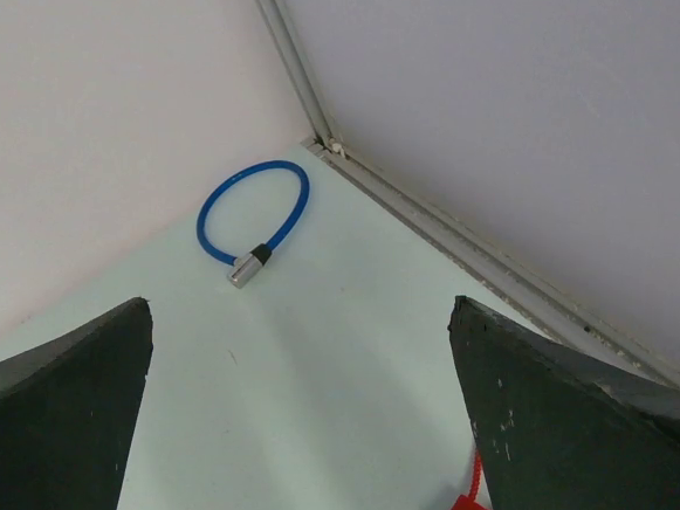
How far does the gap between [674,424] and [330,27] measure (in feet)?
1.973

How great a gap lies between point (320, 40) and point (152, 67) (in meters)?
0.229

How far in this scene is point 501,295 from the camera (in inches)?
19.16

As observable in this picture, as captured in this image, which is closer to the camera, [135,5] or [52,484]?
[52,484]

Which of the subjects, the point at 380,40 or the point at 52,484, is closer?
the point at 52,484

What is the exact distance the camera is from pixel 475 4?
1.197 ft

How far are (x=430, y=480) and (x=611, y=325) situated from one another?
0.679 ft

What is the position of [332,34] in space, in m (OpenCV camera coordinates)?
(-0.009, -0.263, 0.596)

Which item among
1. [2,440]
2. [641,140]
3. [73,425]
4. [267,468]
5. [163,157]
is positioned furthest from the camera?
[163,157]

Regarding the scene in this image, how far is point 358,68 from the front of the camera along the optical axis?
0.587m

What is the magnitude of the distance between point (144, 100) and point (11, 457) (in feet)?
2.242

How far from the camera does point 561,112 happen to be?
358 mm

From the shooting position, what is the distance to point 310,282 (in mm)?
574

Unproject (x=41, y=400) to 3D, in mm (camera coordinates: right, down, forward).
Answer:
(-51, 25, 82)

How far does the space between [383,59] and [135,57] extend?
340mm

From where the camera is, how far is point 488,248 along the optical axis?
0.534 m

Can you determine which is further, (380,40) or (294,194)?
(294,194)

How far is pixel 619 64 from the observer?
29.7 centimetres

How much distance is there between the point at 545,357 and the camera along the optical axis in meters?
0.100

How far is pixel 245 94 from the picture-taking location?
73.9 centimetres

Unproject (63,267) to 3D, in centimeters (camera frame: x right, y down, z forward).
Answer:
(-41.4, 1.8, 72.2)

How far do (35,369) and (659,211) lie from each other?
1.189ft

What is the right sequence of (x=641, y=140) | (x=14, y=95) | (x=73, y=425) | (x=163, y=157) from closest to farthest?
(x=73, y=425)
(x=641, y=140)
(x=14, y=95)
(x=163, y=157)
